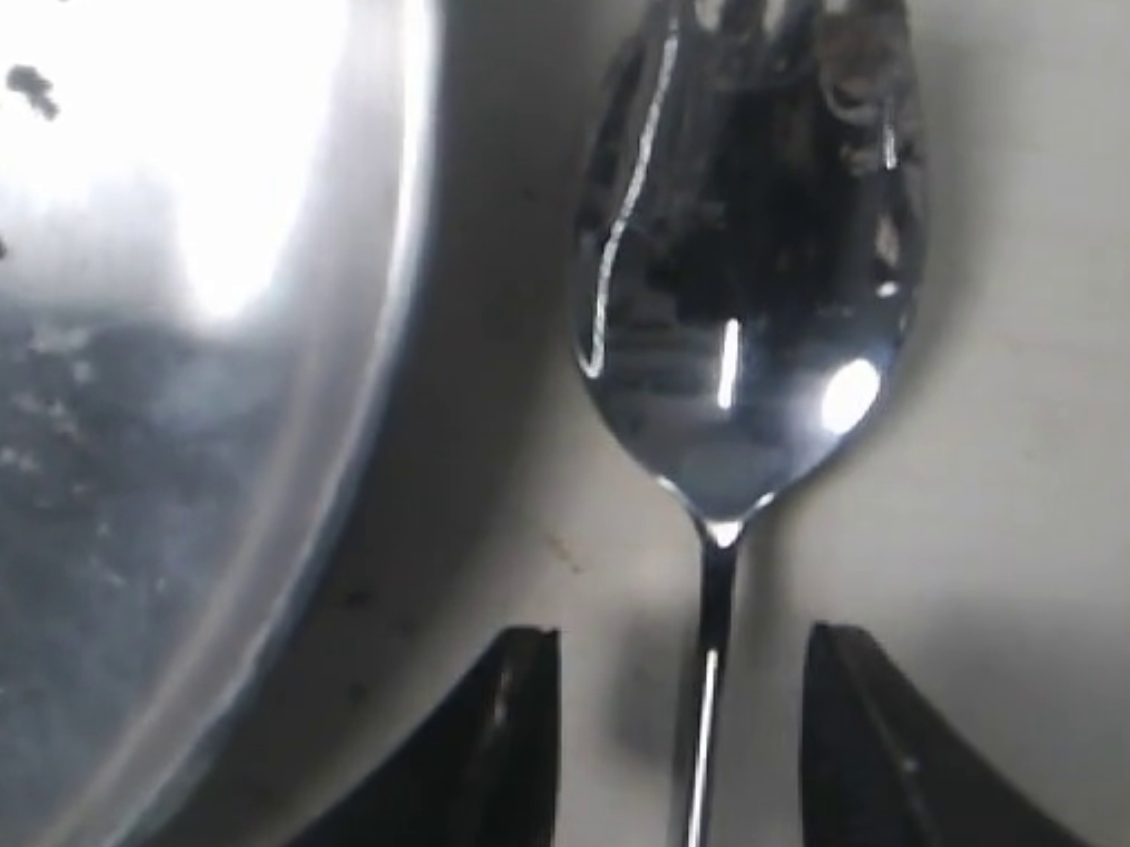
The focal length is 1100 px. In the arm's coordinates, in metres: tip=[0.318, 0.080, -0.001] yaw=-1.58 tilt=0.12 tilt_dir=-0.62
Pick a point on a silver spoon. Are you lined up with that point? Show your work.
Silver spoon: at (747, 257)
Spot straight below the gripper: (678, 644)
Gap right in the picture ≈ 0.006 m
Gap up in the picture ≈ 0.049 m
Picture right, in the arm's axes = (cos(yaw), sin(yaw)) = (cos(-1.58), sin(-1.58)) = (-0.009, -1.000)
Picture up, in the arm's axes = (-sin(yaw), cos(yaw)) = (1.000, -0.009)
Move = gap right × picture right + gap up × picture up = 0.006 × (-0.009, -1.000) + 0.049 × (1.000, -0.009) = (0.049, -0.006) m
New position = tip + move = (0.318, 0.080) + (0.049, -0.006) = (0.367, 0.074) m
Length of the move = √(0.049² + (-0.006)²) = 0.049 m
Lined up (within 0.02 m)? 0.049 ≥ 0.02, so no
